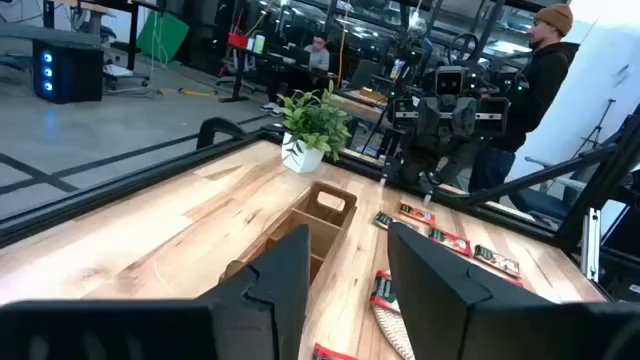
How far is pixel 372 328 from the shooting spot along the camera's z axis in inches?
12.97

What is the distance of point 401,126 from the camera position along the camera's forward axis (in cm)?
59.4

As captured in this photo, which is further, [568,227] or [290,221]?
[568,227]

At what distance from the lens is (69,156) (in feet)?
6.916

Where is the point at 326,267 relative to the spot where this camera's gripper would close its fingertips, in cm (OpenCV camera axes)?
(-0.5, 6.7, 22.8)

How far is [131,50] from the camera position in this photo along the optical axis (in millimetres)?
3486

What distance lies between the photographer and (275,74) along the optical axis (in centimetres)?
392.2

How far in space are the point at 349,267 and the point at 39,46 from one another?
11.833 feet

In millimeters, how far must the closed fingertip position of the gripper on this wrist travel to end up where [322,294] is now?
267

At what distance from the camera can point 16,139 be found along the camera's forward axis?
6.937ft

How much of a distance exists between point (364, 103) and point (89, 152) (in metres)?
1.921

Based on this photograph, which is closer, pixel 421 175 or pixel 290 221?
pixel 290 221

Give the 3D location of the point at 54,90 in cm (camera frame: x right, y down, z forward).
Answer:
(-239.0, -83.9, 286.3)

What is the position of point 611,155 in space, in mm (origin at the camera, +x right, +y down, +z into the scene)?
(560, -56, 620)

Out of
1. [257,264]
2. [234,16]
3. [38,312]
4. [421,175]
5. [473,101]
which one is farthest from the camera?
[234,16]

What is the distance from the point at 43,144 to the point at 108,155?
38.3 centimetres

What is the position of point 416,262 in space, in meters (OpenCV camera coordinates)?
(0.023, 0.019, 0.080)

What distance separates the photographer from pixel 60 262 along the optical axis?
290mm

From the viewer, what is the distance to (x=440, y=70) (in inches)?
22.11

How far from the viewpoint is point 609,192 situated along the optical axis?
2.107 ft

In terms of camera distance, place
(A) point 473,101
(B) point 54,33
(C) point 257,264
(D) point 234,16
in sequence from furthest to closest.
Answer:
(D) point 234,16 → (B) point 54,33 → (A) point 473,101 → (C) point 257,264

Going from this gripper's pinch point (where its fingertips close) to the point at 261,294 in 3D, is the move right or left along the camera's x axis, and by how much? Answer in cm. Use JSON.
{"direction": "left", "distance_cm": 2.2}

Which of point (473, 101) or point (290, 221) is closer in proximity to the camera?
point (290, 221)

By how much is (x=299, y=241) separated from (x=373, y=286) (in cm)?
31.8

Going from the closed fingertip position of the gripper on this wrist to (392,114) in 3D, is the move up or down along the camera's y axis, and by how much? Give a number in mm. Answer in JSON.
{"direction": "up", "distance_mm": 147}

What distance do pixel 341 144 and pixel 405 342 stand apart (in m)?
0.406

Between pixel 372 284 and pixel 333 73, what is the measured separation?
3.452 metres
